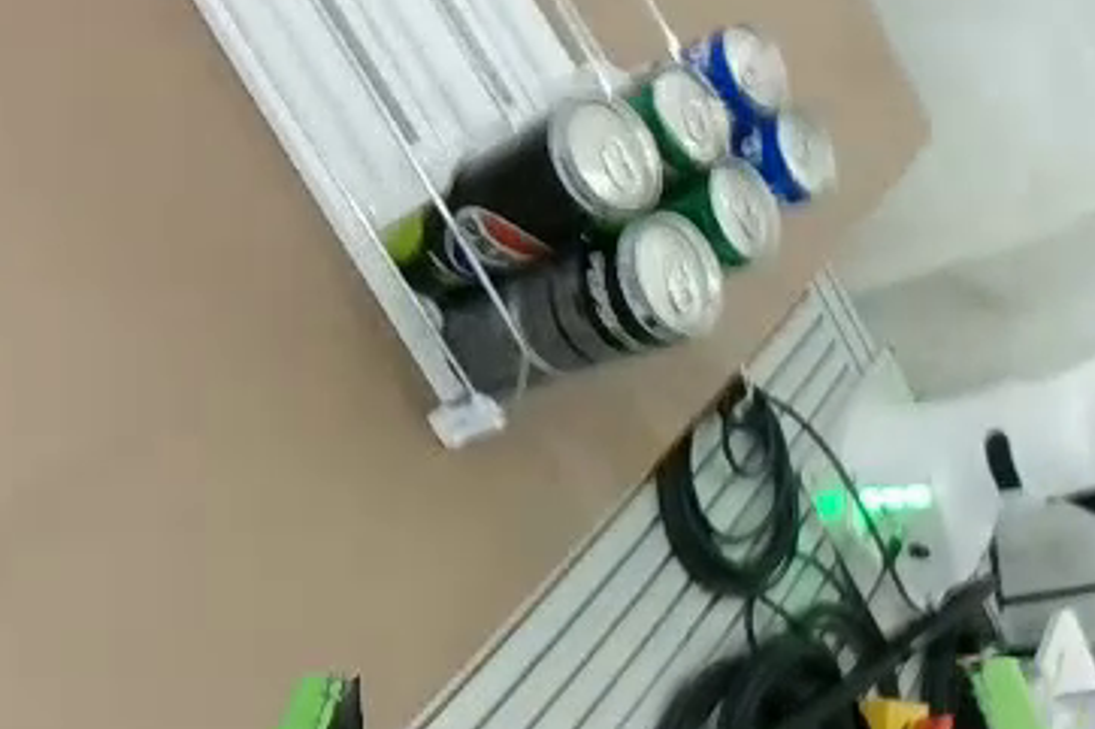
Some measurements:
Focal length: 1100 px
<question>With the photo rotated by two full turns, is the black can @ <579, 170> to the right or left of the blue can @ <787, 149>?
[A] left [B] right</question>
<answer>[A] left</answer>
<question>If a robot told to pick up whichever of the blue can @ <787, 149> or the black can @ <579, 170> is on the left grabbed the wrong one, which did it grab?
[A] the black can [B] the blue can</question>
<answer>[B] the blue can</answer>
